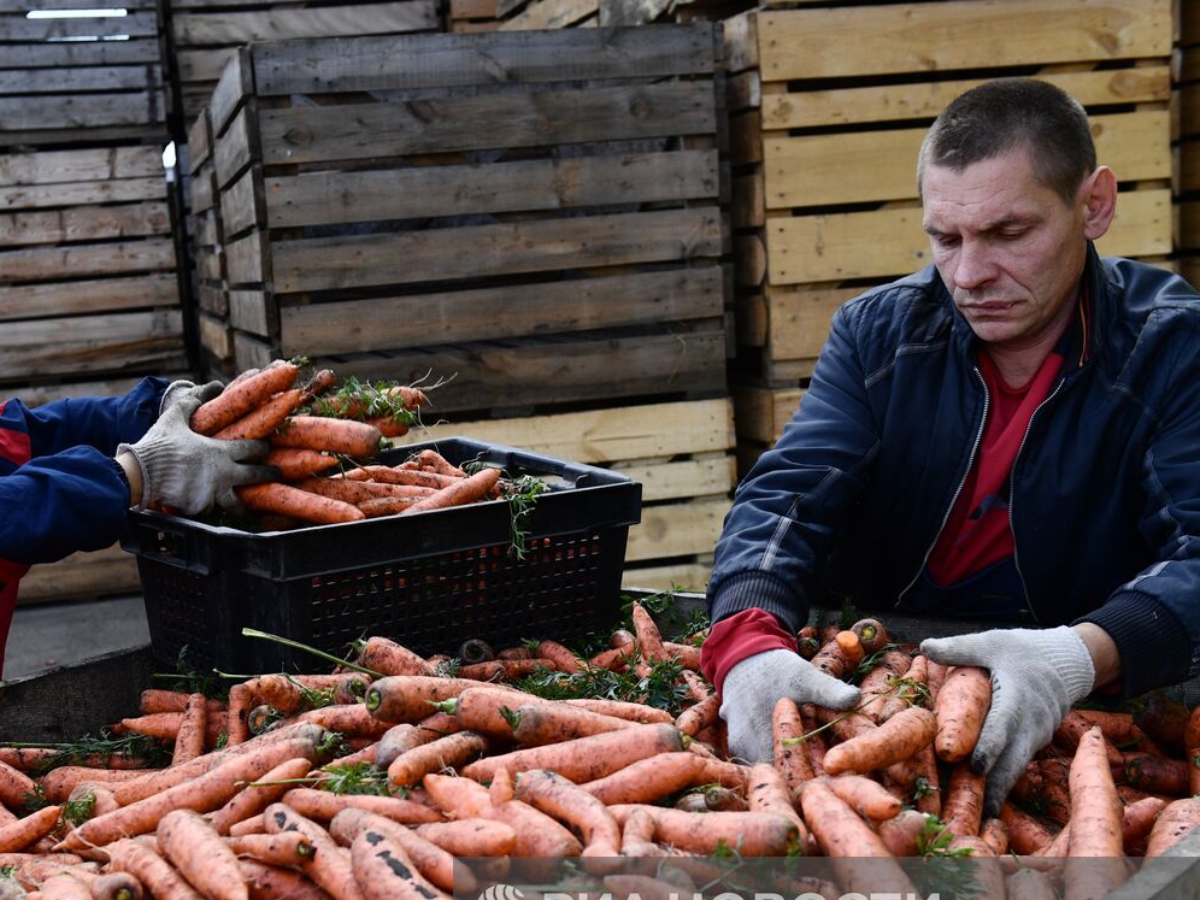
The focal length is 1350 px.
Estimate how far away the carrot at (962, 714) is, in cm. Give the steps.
Edges: (969, 667), (952, 763)
Actual size ≈ 18.3 cm
Size in the image = √((969 − 952)² + (763 − 667)²) = 97 px
Distance from the camera = focal length × actual size / size in the image = 1350 × 18.3 / 97 = 254.7 cm
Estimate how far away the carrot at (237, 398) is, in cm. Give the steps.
Edges: (191, 429), (293, 363)
Actual size ≈ 32.1 cm
Size in the image = √((293 − 191)² + (429 − 363)²) = 121 px
Distance from the camera = focal length × actual size / size in the image = 1350 × 32.1 / 121 = 358.1 cm
